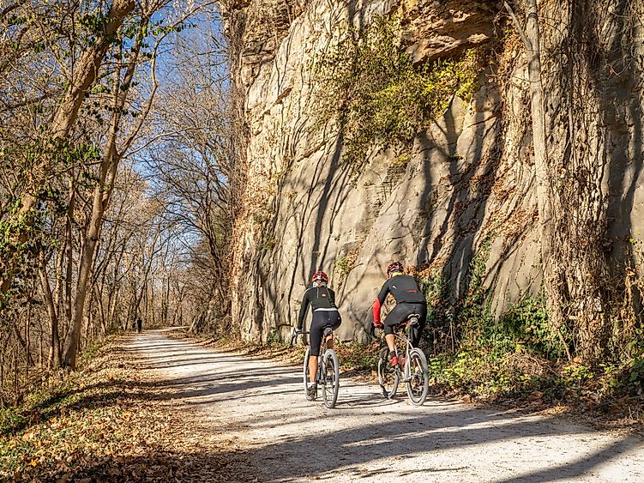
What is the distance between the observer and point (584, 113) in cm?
1057

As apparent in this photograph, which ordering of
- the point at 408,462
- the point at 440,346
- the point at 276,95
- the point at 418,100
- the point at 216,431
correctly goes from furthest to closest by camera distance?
1. the point at 276,95
2. the point at 418,100
3. the point at 440,346
4. the point at 216,431
5. the point at 408,462

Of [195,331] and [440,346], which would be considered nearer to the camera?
[440,346]

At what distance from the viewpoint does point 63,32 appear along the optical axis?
10.3 meters

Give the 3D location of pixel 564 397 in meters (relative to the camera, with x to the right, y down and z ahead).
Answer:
(3.54, 2.28, 8.56)

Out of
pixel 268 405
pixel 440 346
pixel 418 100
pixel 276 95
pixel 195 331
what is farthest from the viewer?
pixel 195 331

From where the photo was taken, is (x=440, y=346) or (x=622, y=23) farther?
(x=440, y=346)

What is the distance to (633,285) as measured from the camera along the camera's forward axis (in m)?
9.33

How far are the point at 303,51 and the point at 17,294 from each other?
1700 cm

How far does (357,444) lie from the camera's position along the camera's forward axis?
6618 millimetres

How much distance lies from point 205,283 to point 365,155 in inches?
1490

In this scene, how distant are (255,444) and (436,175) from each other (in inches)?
447

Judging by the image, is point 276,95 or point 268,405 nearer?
point 268,405

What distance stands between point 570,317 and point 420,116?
9.73 m

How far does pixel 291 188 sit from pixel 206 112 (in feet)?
42.5

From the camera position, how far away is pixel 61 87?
495 inches

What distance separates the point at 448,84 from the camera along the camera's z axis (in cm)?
1757

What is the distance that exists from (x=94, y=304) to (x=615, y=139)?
40087 millimetres

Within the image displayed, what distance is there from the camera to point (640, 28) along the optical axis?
34.5ft

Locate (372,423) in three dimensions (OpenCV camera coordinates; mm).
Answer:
(673, 2420, 7781)

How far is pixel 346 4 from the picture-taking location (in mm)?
21964

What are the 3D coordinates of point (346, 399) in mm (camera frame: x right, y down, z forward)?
(425, 2698, 9989)

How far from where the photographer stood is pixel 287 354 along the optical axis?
61.7ft
